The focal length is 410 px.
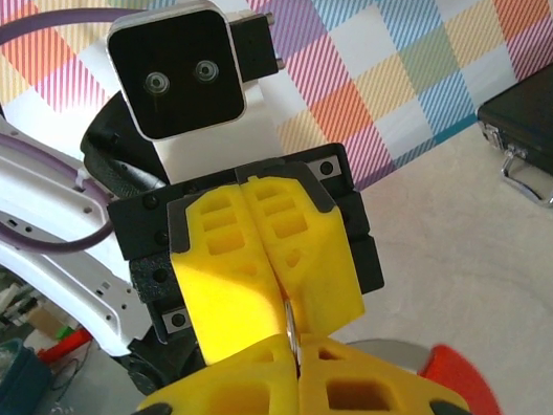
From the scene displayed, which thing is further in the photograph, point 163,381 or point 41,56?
point 41,56

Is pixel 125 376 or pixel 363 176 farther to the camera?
pixel 363 176

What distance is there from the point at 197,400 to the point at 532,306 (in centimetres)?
42.1

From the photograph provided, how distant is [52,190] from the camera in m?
0.31

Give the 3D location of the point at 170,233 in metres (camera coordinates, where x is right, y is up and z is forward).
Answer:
(-0.032, -0.008, 0.125)

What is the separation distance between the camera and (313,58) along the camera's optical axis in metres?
0.67

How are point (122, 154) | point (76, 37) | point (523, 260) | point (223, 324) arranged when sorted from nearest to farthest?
point (223, 324), point (122, 154), point (523, 260), point (76, 37)

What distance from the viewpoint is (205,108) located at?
0.534 feet

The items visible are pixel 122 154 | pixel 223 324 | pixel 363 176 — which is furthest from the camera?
pixel 363 176

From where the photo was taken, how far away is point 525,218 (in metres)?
0.47

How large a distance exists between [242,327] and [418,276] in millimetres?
441

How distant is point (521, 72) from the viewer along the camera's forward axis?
0.72 m

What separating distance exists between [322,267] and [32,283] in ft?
1.32

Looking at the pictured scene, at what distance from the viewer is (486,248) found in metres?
0.47

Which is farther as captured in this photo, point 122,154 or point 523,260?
point 523,260

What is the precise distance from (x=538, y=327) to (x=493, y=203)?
7.54 inches

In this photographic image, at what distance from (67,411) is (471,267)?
0.66 metres

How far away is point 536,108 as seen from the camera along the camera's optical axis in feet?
1.67

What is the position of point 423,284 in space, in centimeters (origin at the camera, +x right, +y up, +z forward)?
(17.6, -9.2, 48.4)

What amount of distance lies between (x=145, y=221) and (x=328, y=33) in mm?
582

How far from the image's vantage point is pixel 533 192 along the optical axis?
486 mm

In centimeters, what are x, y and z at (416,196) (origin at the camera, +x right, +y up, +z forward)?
(21.4, 1.7, 62.0)

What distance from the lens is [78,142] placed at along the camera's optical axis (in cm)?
69.0
